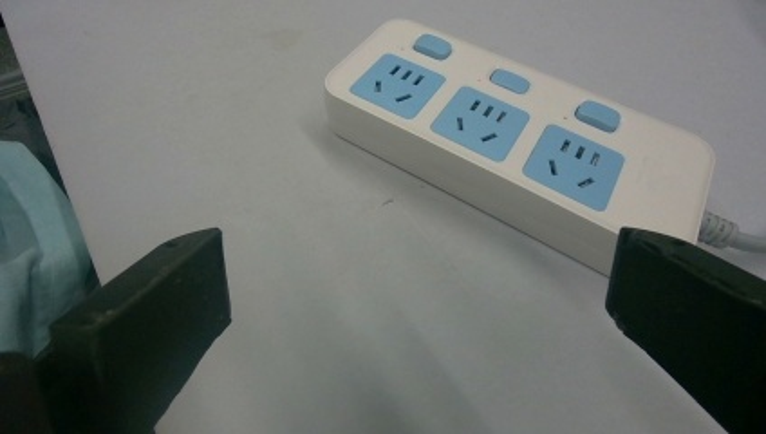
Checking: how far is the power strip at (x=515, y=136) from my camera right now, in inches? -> 6.5 inches
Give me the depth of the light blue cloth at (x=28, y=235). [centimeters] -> 17.5 centimeters
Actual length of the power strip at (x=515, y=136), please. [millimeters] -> 164 millimeters
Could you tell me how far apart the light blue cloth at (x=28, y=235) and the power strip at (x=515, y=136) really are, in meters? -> 0.220 meters
